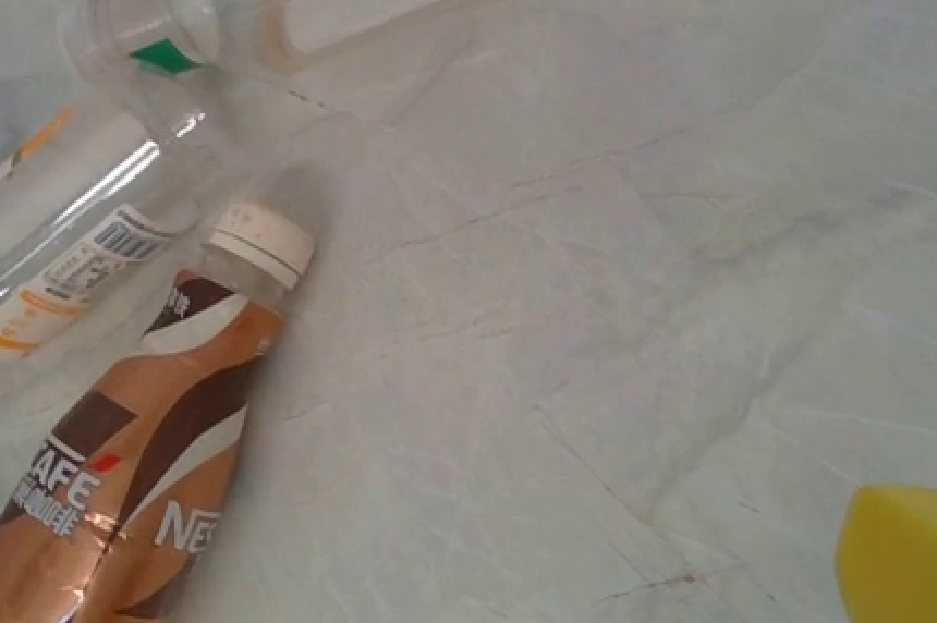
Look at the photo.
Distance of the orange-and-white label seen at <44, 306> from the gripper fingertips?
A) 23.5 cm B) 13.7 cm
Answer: A
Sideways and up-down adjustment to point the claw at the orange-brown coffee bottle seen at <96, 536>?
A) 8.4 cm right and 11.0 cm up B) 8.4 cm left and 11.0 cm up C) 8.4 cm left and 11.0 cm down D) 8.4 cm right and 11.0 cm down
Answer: C
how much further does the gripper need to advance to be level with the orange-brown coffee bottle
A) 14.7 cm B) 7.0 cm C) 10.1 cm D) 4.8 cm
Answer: C
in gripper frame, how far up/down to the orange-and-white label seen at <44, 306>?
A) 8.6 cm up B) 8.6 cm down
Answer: B
